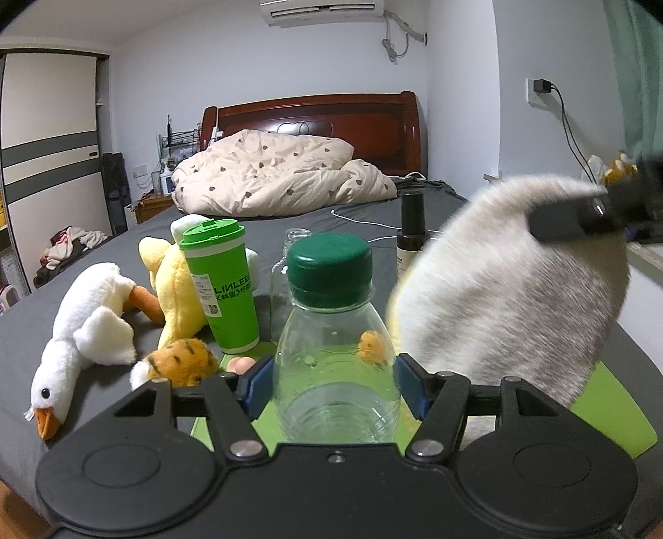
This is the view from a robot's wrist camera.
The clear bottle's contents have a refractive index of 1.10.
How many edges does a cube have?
Twelve edges
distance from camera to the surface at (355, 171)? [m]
1.22 meters
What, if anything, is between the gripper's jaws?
A clear bottle with a little clear liquid in it is between the jaws.
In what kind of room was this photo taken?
A bedroom
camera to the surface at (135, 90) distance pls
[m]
1.79 meters
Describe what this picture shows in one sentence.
A black gripper is around a clear bottle with a green cap, with plush toys, a green cup and a fuzzy grey and white item nearby, and a bed with a rumpled quilt behind.
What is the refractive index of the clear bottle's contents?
The refractive index of its contents is 1.10.
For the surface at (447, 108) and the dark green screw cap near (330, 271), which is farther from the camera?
the surface at (447, 108)
